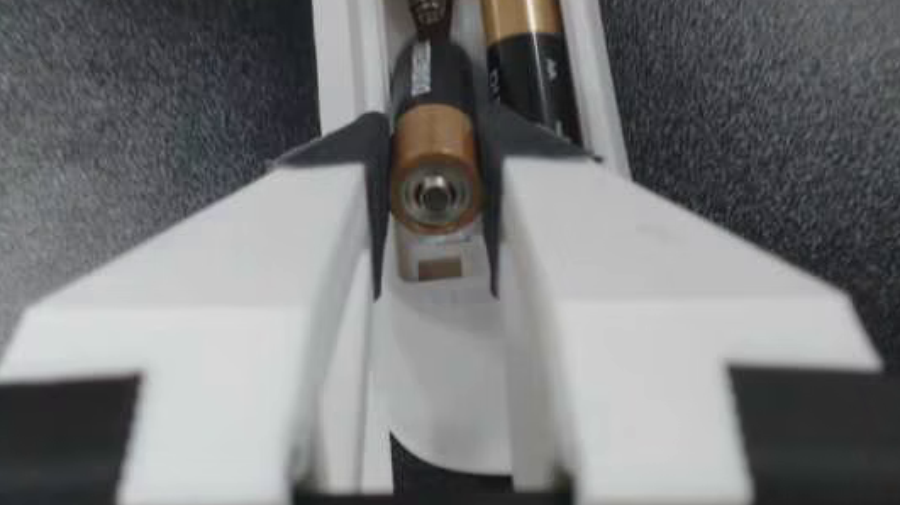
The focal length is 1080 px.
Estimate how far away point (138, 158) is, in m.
0.21
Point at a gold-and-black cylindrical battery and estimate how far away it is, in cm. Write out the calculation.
Location: (529, 77)
Edges: (487, 57), (564, 44)
Size in pixels = √((564 - 487)² + (57 - 44)²) = 78 px
Real size ≈ 1.3 cm
Depth = focal length × real size / size in pixels = 1080 × 1.3 / 78 = 18.0 cm
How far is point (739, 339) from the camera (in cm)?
6.5
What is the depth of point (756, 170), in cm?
19.5
